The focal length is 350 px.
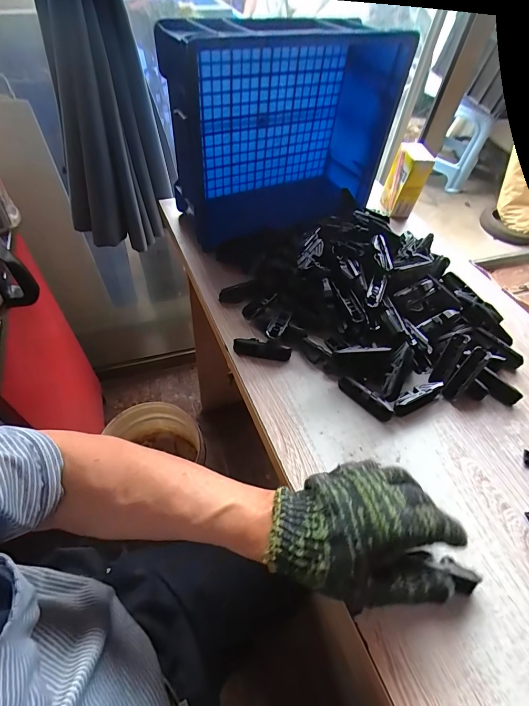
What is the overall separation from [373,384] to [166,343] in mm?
1186

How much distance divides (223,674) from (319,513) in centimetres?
36.4

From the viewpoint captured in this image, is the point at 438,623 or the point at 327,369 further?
the point at 327,369

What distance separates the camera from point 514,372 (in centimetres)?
47.4

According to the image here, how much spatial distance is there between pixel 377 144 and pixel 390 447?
0.504m

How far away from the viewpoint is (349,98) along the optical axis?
0.639m

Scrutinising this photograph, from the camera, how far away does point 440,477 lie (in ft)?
1.257

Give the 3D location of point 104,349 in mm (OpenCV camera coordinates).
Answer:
(-661, -16, 1461)

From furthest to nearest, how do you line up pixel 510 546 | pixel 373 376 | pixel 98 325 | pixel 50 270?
pixel 98 325 → pixel 50 270 → pixel 373 376 → pixel 510 546

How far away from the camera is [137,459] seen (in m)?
0.320

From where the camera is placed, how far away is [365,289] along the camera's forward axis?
473mm

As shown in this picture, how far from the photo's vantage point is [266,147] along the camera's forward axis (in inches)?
25.14

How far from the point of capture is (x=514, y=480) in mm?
386

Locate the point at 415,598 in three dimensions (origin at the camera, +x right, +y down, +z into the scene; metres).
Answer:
(0.113, 0.184, 0.265)

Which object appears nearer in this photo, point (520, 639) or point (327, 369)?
point (520, 639)

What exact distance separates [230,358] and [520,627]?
38.8 cm

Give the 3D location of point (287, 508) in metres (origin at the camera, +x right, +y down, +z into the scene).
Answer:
(0.020, 0.135, 0.305)

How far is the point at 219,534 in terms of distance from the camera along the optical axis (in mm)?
298

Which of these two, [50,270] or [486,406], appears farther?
[50,270]

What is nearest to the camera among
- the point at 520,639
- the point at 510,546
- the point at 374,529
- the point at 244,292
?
the point at 374,529

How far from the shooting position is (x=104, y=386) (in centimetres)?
136.2

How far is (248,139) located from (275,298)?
0.319 metres
